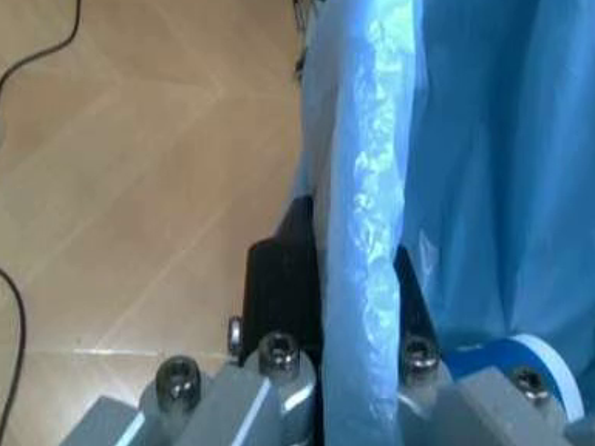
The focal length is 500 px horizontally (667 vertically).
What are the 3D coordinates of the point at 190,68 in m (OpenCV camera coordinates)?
(-0.212, -0.231, 0.989)

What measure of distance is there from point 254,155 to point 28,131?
0.41 meters

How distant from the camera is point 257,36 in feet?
3.45

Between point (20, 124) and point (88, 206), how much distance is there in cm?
17.2

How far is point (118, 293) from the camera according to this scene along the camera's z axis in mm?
819

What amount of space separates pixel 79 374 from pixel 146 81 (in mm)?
432

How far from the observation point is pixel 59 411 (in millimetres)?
744

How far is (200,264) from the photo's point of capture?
86.8 centimetres

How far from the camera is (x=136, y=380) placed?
30.87 inches

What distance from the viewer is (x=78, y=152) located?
0.88 m

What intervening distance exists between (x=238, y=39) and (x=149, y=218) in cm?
35.6

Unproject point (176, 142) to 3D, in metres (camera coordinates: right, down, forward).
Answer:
(-0.226, -0.114, 0.931)

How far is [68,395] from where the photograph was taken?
0.75 metres

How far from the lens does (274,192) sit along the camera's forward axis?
945 millimetres

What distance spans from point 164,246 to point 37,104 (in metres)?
0.31

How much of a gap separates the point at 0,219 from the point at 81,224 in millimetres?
128

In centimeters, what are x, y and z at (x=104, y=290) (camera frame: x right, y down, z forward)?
(-32.0, 8.4, 81.6)

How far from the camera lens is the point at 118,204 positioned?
0.87 metres
